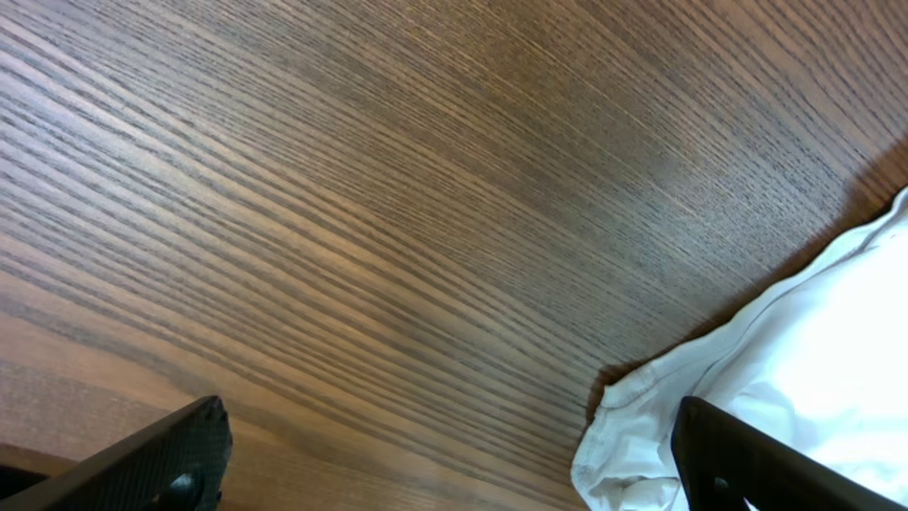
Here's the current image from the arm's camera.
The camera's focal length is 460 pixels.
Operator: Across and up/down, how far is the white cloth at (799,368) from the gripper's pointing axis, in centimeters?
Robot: right by 17.5 cm, down by 8.0 cm
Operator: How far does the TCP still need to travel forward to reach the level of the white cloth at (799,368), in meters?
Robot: ~0.112 m
